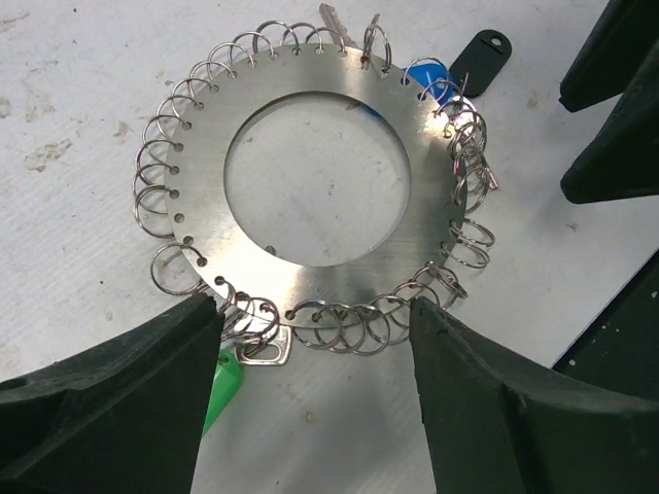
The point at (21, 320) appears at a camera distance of 18.4 cm.
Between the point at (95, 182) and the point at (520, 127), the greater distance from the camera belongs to the point at (520, 127).
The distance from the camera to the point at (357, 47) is 23.6 cm.
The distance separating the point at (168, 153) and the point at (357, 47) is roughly 11.3 cm.
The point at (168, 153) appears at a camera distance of 20.9 cm.
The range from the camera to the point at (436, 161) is 22.1 cm.
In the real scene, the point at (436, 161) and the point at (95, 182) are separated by 16.1 cm, point to point.
